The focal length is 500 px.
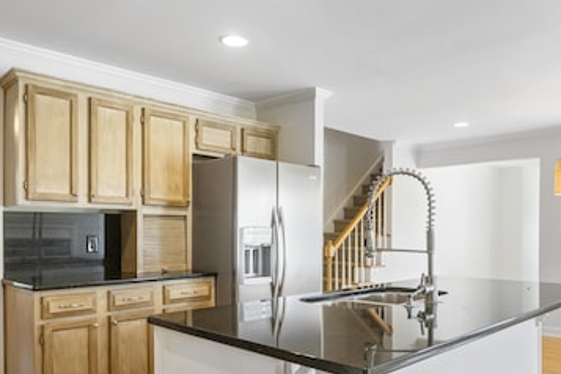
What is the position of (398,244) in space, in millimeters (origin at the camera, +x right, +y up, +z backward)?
(1530, -757, -6343)

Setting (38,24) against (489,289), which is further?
(38,24)

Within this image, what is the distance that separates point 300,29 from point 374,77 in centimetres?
108

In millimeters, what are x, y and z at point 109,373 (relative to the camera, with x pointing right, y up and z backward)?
(-1072, -1170, -3015)

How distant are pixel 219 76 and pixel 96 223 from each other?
58.9 inches

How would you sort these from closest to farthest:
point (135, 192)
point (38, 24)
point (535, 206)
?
point (38, 24), point (135, 192), point (535, 206)

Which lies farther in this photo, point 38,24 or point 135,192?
point 135,192

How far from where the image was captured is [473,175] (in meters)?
7.61

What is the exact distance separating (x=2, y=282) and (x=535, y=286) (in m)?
3.18

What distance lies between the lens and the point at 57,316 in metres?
2.83

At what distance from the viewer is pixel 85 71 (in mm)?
3589

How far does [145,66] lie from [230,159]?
908 millimetres

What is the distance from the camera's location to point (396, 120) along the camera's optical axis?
17.4ft

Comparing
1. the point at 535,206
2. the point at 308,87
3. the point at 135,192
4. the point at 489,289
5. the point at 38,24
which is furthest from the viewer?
the point at 535,206

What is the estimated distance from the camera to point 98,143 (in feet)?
11.0

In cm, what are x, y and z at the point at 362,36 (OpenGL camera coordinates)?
(49, 89, -309)

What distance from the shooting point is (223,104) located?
14.7 ft

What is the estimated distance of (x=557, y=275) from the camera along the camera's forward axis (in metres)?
5.49

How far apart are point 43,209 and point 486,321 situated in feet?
9.73

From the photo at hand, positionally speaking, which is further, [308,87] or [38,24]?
[308,87]

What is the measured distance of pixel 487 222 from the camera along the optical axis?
7.89 m

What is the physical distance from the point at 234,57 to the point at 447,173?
4591 mm

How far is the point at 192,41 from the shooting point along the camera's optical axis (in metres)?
3.20
